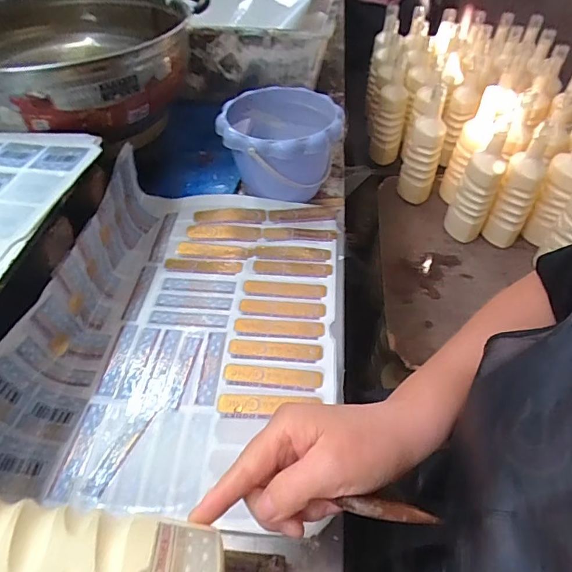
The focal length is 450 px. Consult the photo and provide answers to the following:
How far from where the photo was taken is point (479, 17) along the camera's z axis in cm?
133.8

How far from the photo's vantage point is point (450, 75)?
3.920 ft

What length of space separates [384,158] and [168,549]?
116.8 centimetres

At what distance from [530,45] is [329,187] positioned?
982 mm

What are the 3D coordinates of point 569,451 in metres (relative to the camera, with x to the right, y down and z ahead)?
(0.128, 0.074, 0.202)

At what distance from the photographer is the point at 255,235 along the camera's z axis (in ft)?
1.861

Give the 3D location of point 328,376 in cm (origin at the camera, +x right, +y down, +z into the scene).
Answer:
(4.1, 8.6, 42.8)

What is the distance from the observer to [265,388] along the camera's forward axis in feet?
1.374

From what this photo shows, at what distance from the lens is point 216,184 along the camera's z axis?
0.649 m

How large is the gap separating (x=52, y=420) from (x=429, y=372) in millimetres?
324

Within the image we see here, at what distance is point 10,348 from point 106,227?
16.1 cm

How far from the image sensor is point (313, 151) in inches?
20.74

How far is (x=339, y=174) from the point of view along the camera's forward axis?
0.677 m

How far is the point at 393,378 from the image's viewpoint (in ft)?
2.638

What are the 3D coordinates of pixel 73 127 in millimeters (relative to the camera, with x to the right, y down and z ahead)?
(-233, -174, 493)

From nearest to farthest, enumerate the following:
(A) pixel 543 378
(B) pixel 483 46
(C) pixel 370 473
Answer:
(A) pixel 543 378 < (C) pixel 370 473 < (B) pixel 483 46

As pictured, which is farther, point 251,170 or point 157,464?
point 251,170

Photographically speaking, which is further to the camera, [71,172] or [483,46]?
[483,46]

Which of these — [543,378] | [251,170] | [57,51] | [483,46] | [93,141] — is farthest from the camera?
[483,46]

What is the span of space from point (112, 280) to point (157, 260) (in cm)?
5.9

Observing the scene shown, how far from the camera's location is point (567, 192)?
2.951 feet

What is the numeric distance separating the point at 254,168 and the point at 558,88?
966 mm
